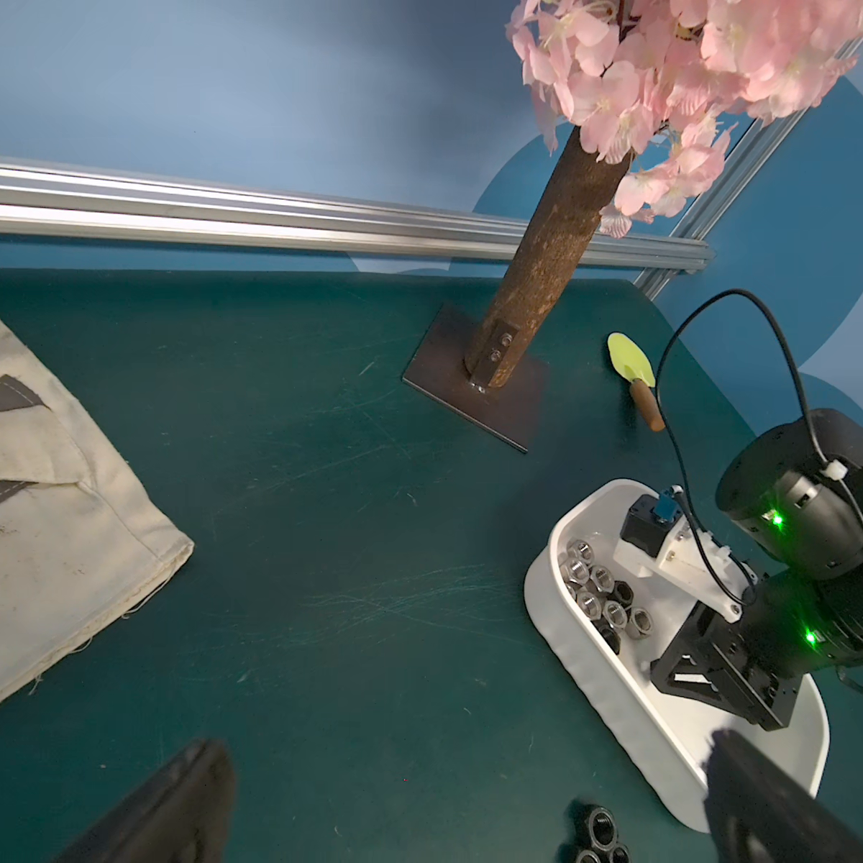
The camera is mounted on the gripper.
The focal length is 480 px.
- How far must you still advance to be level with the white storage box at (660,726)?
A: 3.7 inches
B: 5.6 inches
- B
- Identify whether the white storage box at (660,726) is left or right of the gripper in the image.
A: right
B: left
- A
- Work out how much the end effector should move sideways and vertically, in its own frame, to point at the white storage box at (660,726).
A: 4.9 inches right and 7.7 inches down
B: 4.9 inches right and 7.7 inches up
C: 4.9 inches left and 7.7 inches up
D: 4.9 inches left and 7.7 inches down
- A
